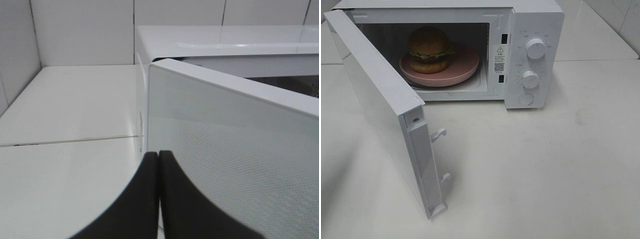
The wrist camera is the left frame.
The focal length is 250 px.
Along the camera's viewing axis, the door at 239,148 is 9 in out.
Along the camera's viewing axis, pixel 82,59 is 41 in out.
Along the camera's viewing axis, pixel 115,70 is 42 in out.
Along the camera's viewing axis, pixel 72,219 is 15 in out.
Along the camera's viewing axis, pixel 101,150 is 22 in out.
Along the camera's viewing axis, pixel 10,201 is 16 in out.
